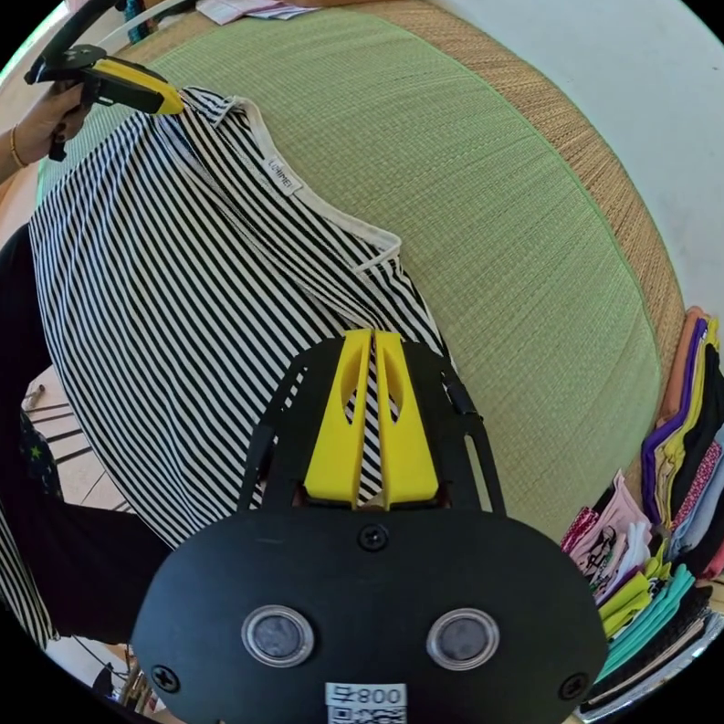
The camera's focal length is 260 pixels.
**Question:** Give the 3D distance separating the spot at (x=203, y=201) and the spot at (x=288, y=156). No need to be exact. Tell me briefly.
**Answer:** Around 4 inches.

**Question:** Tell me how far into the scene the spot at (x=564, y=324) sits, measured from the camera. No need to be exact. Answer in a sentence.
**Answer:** The spot at (x=564, y=324) sits about 10 inches away.

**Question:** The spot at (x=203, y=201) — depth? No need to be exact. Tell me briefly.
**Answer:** 8 inches, roughly.

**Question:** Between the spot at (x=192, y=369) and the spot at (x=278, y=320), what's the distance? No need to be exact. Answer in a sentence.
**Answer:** They're about 4 inches apart.

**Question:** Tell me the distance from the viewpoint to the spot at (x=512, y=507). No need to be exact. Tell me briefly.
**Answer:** Depth: 11 inches.

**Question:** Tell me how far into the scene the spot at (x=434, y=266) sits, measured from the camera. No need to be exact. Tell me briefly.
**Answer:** Estimated at 10 inches.

